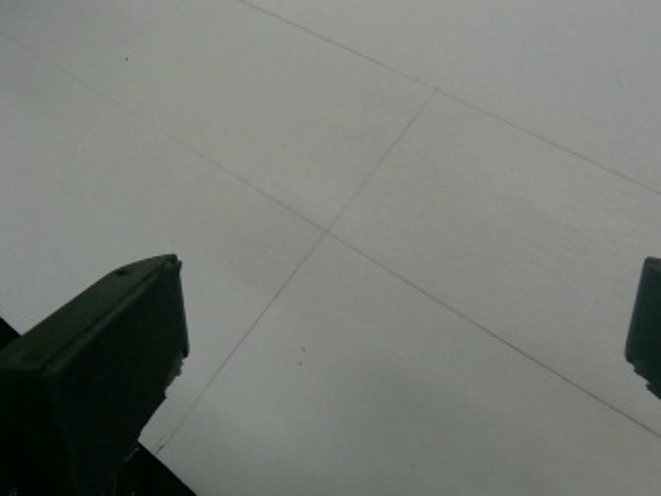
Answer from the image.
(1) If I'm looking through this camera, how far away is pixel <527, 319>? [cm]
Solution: around 17.2 cm
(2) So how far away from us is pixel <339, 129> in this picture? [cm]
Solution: around 21.9 cm
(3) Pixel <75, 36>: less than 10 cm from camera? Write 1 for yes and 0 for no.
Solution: 0
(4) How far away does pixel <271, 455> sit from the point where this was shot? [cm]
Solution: around 16.8 cm
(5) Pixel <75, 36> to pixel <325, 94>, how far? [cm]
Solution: around 15.7 cm
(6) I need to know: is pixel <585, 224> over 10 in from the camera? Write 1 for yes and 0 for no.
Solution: 0
